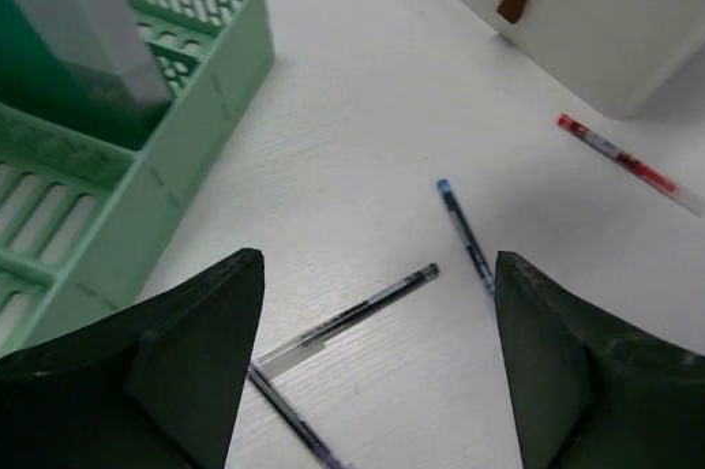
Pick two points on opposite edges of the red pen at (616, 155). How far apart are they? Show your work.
Physical span: about 14.1 cm
Opposite edges: (559, 120), (704, 209)
Span in the image = sqrt((704 - 559)^2 + (209 - 120)^2) = 170 px
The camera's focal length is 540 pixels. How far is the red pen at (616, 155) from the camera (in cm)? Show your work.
Depth = focal length * physical span / span in the image = 540 * 14.1 / 170 = 44.8 cm
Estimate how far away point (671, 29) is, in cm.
38.0
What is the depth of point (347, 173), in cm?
42.8
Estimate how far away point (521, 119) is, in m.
0.466
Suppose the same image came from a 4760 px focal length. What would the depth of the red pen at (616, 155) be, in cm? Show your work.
Depth = focal length * physical span / span in the image = 4760 * 14.1 / 170 = 394.8 cm
